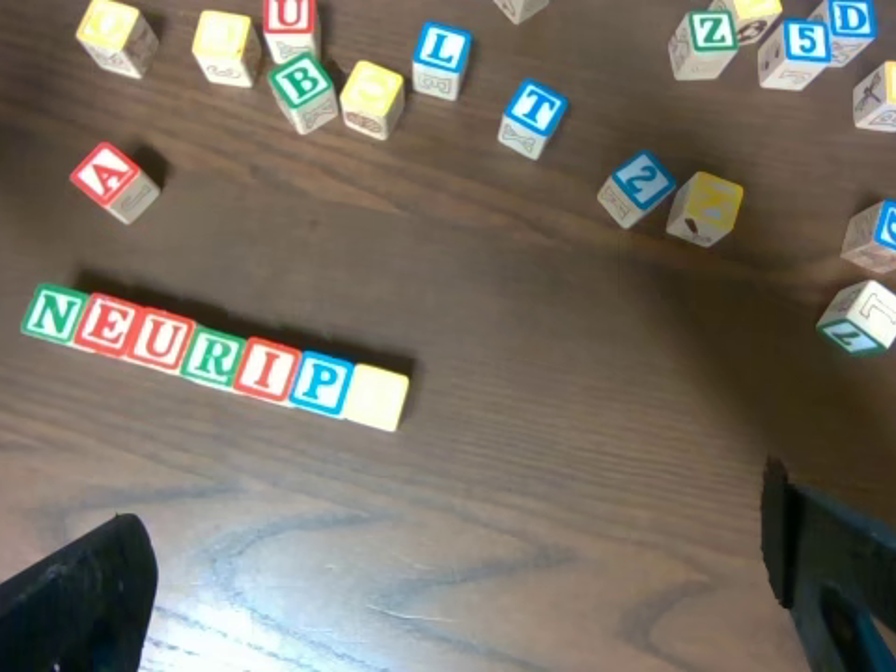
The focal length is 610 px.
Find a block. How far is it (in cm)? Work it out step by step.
Location: (868, 314)
Endpoints: (844, 347), (885, 289)
Apparent size = √((885 − 844)² + (347 − 289)²) = 71 px
Real size ≈ 4.0 cm
Distance from the camera = focal length × real size / apparent size = 610 × 4.0 / 71 = 34.4 cm
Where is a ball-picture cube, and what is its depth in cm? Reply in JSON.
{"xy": [794, 53], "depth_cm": 37.8}
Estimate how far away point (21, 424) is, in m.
0.342
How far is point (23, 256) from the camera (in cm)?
36.0
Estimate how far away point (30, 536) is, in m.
0.332
